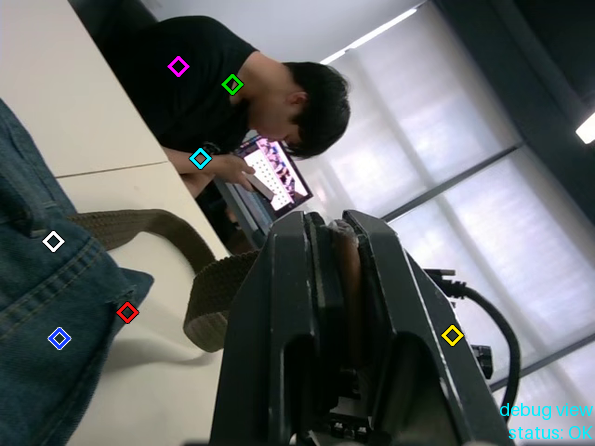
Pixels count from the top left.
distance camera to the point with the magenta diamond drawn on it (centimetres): 86.3
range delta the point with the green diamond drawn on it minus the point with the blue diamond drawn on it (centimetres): 75.6
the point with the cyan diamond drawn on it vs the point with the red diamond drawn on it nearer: point with the red diamond drawn on it
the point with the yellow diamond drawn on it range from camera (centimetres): 6.0
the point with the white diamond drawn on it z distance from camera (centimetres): 18.5
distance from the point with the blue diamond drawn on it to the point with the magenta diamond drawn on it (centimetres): 83.2
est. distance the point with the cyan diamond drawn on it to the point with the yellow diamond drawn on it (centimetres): 96.3
